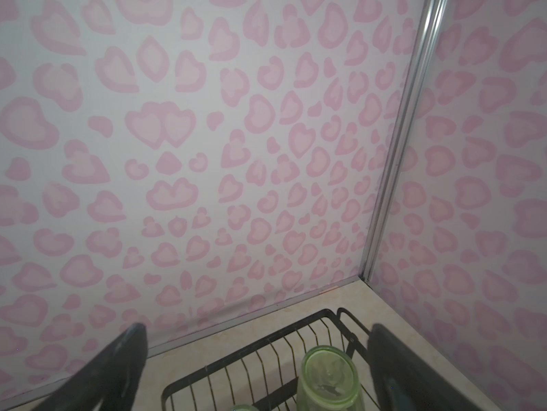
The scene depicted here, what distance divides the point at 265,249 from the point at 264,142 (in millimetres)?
268

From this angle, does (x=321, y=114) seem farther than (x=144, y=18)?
Yes

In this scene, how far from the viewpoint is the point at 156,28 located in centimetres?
35.9

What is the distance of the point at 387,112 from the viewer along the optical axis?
0.632m

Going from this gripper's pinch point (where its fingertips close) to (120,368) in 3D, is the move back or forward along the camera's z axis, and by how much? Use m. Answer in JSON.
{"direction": "back", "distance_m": 0.021}

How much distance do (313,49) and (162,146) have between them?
0.363m

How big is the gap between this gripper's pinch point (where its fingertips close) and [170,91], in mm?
429

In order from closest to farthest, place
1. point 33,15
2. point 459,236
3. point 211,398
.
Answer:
point 33,15 < point 211,398 < point 459,236

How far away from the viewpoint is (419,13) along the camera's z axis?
0.560 meters

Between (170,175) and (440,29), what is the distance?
0.676 m

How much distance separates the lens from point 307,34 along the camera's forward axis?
0.471m

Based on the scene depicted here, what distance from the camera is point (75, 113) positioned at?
1.140 feet

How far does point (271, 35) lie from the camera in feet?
1.453

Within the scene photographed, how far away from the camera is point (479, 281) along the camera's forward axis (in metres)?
0.578

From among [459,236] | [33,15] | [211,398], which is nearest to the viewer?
[33,15]

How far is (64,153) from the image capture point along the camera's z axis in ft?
1.173

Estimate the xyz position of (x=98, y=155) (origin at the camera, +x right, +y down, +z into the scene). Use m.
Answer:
(-0.311, -0.083, 0.380)

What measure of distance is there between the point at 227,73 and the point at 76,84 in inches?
9.76

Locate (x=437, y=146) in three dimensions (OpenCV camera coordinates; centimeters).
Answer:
(40.3, -13.8, 60.7)

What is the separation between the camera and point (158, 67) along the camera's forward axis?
1.244ft

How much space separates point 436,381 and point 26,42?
527mm

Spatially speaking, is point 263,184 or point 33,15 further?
point 263,184

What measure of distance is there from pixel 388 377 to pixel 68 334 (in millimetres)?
653

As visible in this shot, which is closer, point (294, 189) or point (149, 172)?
point (149, 172)

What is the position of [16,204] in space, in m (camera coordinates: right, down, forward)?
(-0.434, -0.001, 0.348)

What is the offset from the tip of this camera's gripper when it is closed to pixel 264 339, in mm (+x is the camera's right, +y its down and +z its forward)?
(-6, 134, 244)

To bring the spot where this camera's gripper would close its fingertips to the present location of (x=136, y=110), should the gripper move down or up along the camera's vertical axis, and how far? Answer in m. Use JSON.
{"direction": "up", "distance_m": 0.208}
